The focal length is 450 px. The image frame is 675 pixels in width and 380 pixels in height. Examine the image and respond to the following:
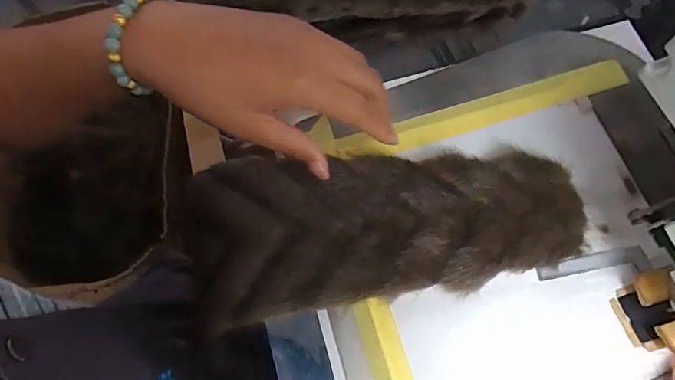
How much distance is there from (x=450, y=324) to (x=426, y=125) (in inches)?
5.75

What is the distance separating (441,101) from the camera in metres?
0.348

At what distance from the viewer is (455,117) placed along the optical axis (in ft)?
1.123

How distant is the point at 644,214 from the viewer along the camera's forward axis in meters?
0.244

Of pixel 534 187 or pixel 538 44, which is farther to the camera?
pixel 538 44

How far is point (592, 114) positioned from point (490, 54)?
9.1 cm

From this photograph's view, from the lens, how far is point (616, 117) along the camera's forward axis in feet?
1.111

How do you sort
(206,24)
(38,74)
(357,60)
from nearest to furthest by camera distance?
(206,24) < (357,60) < (38,74)

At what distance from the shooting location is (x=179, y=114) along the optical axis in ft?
2.346

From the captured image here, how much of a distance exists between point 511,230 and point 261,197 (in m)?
0.169

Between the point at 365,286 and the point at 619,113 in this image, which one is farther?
the point at 619,113

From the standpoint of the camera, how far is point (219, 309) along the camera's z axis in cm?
28.4

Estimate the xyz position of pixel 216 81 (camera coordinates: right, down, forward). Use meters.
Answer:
(-0.064, -0.057, 0.235)

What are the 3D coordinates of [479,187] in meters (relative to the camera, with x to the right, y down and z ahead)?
(0.099, -0.002, 0.309)

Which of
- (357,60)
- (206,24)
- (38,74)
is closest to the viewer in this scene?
(206,24)

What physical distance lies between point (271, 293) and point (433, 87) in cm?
20.2

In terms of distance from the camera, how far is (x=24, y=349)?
7.65 inches

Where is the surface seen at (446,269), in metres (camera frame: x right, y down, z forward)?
(0.071, 0.052, 0.293)

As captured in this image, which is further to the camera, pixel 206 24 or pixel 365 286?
pixel 365 286

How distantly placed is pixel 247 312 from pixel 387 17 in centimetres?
25.6

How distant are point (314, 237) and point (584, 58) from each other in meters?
0.261

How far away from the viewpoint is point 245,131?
0.834 feet

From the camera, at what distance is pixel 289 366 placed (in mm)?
281
